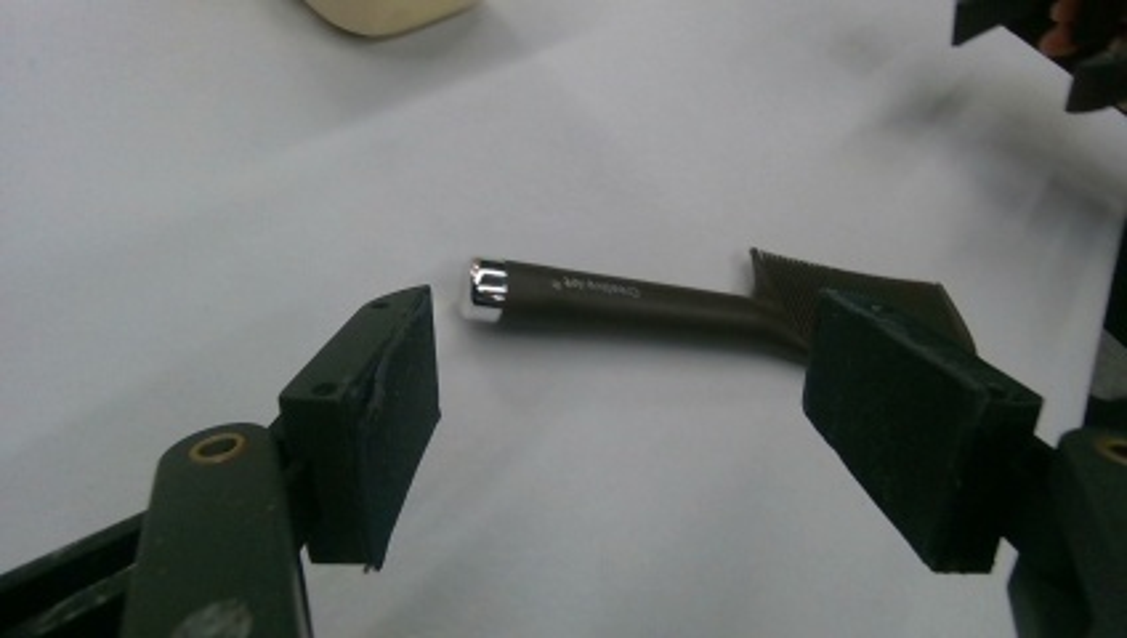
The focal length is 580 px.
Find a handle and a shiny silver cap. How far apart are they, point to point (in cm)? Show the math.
Handle: at (522, 293), depth ≈ 16.5 cm
Shiny silver cap: at (482, 299), depth ≈ 16.3 cm
Offset across the image ≈ 1.1 cm
Depth offset = 16.5 - 16.3 = 0.2 cm
Total distance = √(offset across the image² + depth offset²) = √(1.1² + 0.2²) = 1.1 cm
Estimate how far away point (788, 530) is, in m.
0.178
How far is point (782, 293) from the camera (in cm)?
21.3
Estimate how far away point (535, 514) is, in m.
0.156
